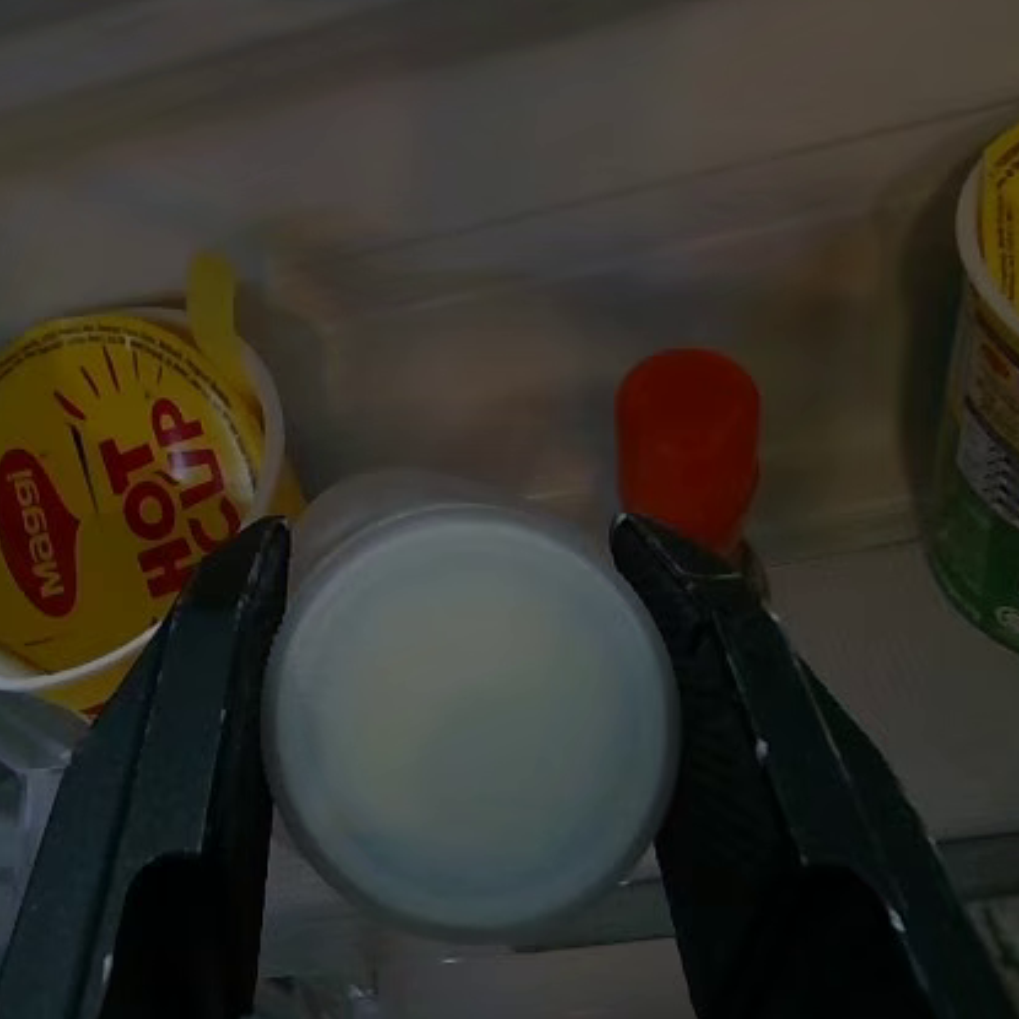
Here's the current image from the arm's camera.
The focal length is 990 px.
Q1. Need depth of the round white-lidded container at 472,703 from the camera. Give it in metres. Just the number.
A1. 0.083

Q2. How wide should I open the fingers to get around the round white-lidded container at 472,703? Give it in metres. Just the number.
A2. 0.035

